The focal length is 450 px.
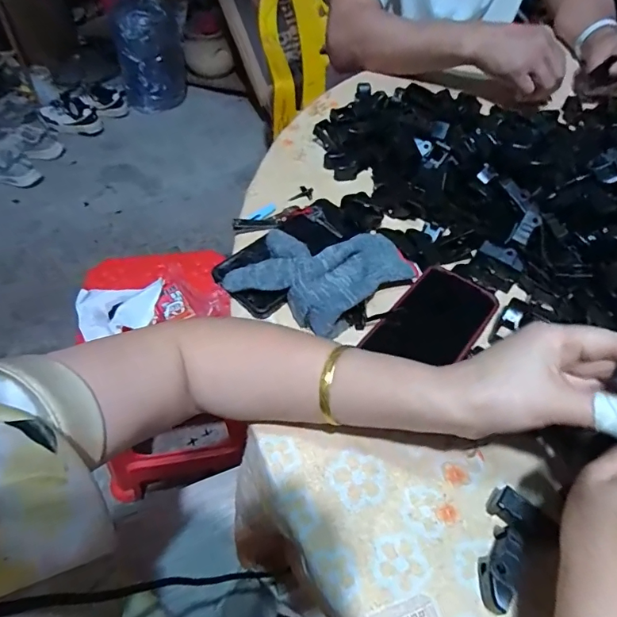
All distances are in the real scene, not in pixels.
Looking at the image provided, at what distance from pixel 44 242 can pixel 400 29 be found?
150.6 cm

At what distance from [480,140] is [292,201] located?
0.226 meters

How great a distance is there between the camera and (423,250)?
0.474m

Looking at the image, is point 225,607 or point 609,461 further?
point 225,607

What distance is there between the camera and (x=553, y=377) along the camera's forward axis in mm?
254

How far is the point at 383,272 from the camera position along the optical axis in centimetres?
43.4

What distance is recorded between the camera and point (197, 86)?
2389mm

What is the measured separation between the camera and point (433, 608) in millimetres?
286

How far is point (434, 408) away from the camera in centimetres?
26.9

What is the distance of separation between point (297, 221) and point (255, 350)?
20.9cm

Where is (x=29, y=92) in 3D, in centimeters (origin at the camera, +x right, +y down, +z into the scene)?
(-134.8, -104.5, 217.2)

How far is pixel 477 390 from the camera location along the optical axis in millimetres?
260

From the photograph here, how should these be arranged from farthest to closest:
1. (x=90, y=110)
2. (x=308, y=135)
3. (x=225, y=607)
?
(x=90, y=110) > (x=308, y=135) > (x=225, y=607)

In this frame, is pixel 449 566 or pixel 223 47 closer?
pixel 449 566

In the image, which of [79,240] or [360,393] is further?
[79,240]

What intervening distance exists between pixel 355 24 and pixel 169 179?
1.272 m

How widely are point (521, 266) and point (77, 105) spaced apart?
7.406ft

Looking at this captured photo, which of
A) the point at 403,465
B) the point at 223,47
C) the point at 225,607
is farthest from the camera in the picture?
the point at 223,47

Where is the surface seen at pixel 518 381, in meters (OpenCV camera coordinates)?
(0.119, 0.041, 0.254)

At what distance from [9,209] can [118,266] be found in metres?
1.252

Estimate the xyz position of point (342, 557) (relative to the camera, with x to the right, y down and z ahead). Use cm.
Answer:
(2.3, 16.8, 30.4)

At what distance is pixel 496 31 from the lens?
64.3cm

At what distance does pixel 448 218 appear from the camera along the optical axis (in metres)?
0.517
